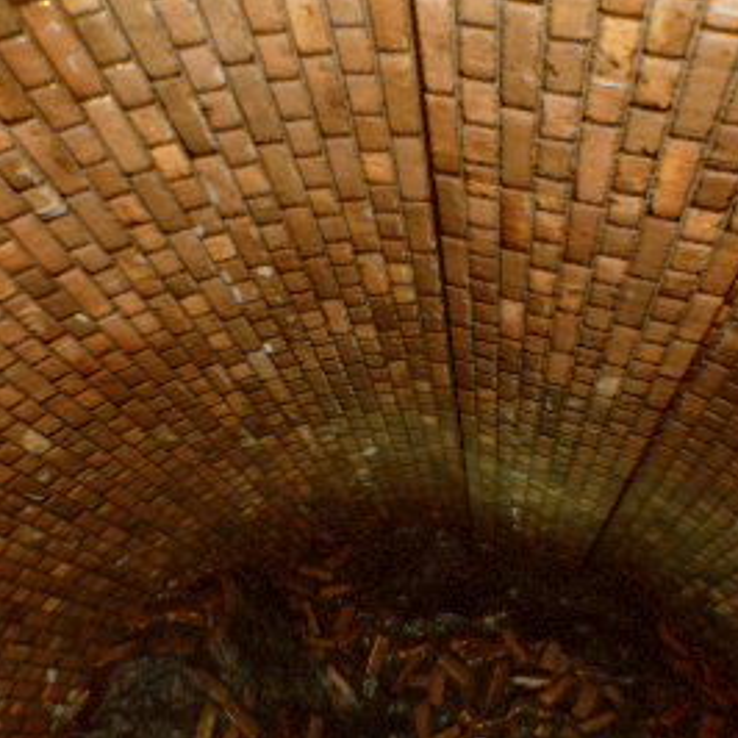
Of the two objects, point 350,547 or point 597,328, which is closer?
point 597,328

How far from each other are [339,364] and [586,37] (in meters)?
2.28

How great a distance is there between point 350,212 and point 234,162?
427 millimetres

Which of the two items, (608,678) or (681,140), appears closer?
(681,140)

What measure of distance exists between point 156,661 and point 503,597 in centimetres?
251

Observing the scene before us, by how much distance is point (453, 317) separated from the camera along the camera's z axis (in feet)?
10.3

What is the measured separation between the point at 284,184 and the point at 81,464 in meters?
1.81

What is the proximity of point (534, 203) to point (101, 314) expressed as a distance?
153 cm

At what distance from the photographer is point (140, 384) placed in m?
3.53

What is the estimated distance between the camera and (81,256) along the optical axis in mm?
2715

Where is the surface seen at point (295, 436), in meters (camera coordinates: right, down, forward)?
(-0.39, 0.36, 4.60)

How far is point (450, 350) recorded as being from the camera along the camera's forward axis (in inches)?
146

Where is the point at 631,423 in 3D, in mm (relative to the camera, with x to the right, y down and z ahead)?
(1024, 216, 3490)

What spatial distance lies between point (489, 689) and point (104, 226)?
4498 mm

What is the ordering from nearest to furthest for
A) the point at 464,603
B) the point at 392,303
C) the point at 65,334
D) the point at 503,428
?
the point at 65,334 → the point at 392,303 → the point at 503,428 → the point at 464,603

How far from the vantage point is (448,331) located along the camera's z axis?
11.6 ft

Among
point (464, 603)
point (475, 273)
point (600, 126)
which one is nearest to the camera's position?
point (600, 126)

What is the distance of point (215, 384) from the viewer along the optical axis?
377cm

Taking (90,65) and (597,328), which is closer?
(90,65)

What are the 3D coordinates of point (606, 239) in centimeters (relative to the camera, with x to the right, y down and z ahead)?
(62, -34, 236)

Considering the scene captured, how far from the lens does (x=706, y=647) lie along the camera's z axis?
6023 mm

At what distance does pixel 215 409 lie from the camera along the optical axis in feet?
13.1

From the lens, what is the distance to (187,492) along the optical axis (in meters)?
4.66
